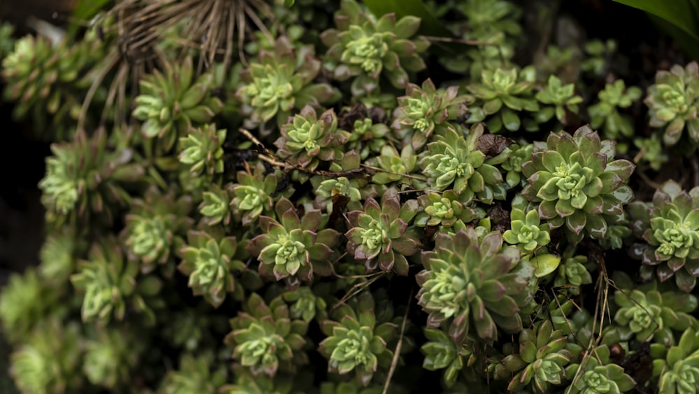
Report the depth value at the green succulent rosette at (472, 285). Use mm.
The green succulent rosette at (472, 285) sits about 476 millimetres away.
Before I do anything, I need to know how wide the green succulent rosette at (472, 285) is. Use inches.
The green succulent rosette at (472, 285): about 2.3 inches.
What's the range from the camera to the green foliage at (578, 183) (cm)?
Maybe 49.6 centimetres.
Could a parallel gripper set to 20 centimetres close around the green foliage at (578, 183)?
yes
